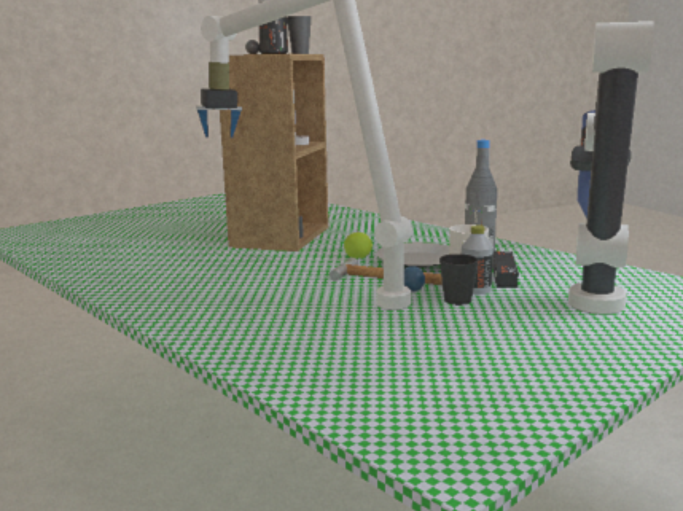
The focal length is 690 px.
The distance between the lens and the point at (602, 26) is one hundred eighteen centimetres.
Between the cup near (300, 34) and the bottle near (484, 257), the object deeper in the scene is the cup.
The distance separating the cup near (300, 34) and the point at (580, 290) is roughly one hundred one centimetres.
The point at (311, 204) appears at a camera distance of two hundred eight centimetres.
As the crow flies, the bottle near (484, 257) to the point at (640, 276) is forty-one centimetres.
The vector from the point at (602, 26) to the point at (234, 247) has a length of one hundred nine centimetres.
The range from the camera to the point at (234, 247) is one hundred ninety centimetres.
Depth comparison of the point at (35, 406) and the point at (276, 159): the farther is the point at (35, 406).
